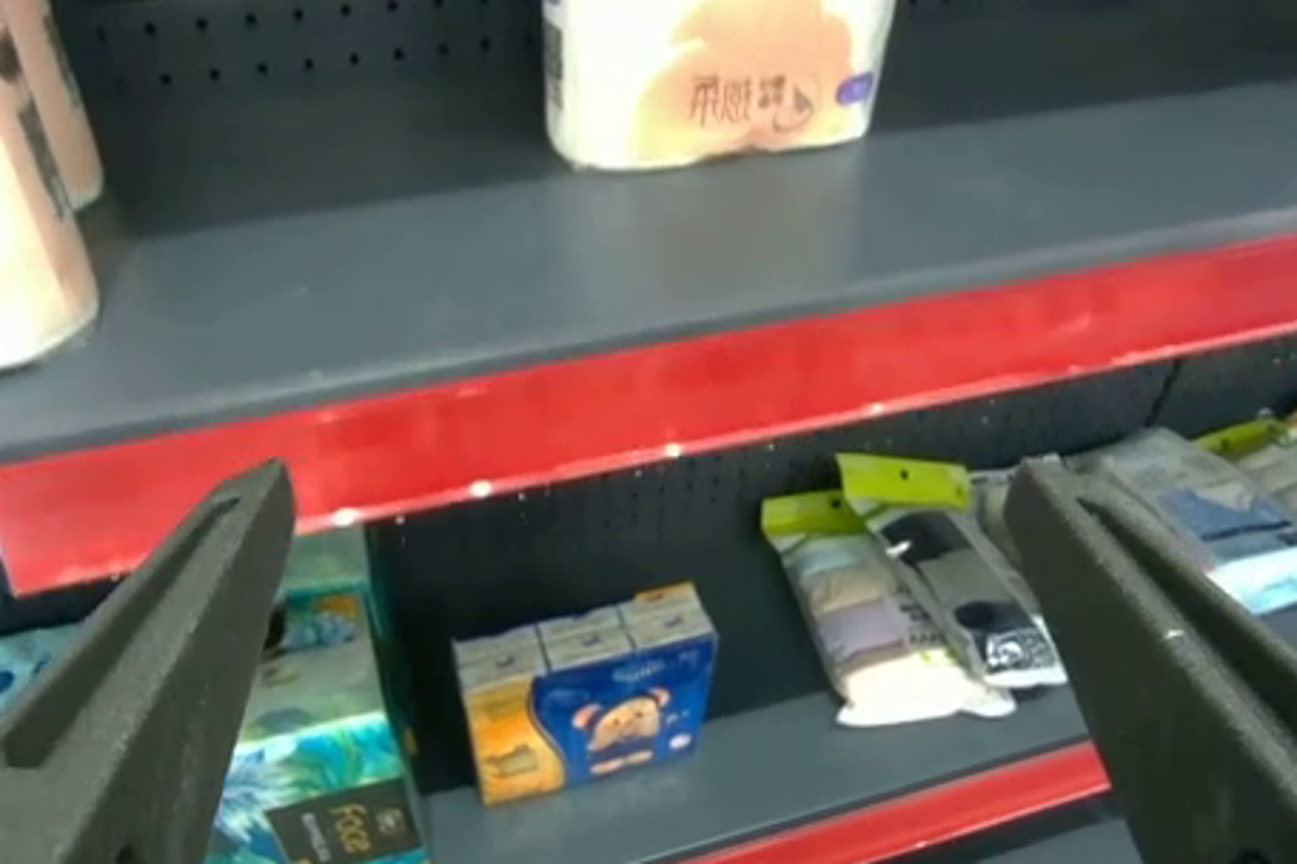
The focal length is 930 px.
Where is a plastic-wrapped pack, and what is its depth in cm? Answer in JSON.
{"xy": [902, 680], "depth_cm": 68.9}
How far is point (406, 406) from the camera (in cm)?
30.7
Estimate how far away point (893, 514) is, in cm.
76.0
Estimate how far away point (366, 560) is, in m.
0.551
